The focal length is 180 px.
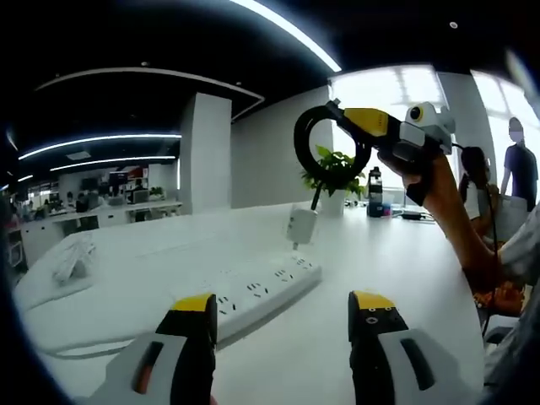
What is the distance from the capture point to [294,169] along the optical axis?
2.774 metres

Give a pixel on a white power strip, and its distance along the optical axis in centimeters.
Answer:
[253, 291], 18.5 centimeters

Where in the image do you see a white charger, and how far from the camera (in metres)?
(301, 225), 0.315 metres

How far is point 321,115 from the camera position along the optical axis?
187 millimetres

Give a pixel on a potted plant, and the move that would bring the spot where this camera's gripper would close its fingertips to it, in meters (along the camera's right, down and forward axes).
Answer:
(335, 202), offset (0.298, -0.105, 0.773)

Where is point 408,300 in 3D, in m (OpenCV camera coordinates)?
(0.172, 0.116, 0.169)

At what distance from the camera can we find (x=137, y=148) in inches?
153.76

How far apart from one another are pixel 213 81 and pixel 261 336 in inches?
120.27

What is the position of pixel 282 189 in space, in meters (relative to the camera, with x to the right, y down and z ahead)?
(0.062, -0.401, 2.984)

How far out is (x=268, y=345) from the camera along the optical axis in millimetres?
133

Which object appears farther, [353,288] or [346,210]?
[346,210]

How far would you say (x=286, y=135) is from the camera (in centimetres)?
278.7

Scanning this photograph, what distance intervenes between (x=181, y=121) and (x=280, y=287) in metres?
3.502

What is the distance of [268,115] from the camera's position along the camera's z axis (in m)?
2.977

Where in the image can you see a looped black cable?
(297,143)

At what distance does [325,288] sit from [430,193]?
201 millimetres

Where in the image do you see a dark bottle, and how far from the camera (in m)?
[375,192], 0.771 m

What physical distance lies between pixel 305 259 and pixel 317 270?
25 millimetres

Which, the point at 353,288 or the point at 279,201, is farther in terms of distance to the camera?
the point at 279,201

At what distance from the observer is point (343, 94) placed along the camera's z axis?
2102mm

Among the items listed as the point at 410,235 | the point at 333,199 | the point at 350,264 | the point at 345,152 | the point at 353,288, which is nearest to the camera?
the point at 353,288

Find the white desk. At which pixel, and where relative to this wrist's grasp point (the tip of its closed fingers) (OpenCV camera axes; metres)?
[396,261], offset (0.237, 0.046, 0.164)

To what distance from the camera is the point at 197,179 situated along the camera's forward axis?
98.16 inches
